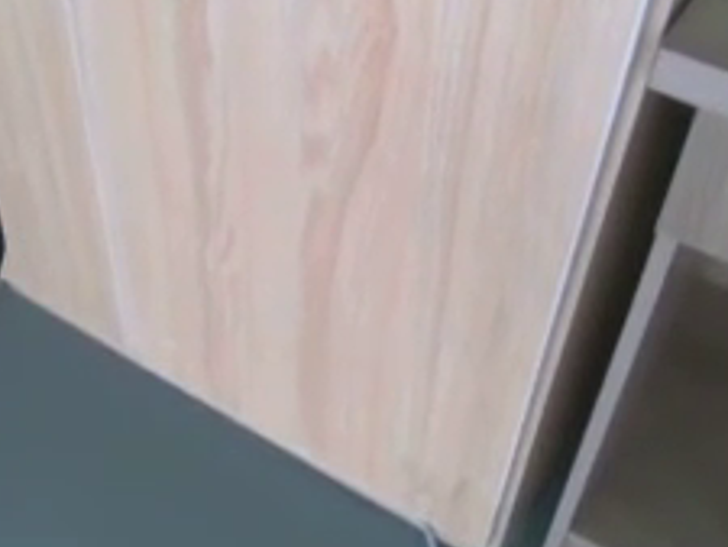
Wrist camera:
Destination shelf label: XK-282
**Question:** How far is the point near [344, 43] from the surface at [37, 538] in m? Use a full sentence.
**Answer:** The surface at [37, 538] lies at a distance from the point near [344, 43] of about 0.636 m.

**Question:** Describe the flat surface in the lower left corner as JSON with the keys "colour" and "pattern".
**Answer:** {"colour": "dark grey-green", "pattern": "plain"}

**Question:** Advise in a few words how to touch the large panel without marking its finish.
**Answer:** Use light contact; avoid scraping it.

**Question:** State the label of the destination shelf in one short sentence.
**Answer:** The destination shelf label is XK-282.

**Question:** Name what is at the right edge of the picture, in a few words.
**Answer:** Part of a shelving unit

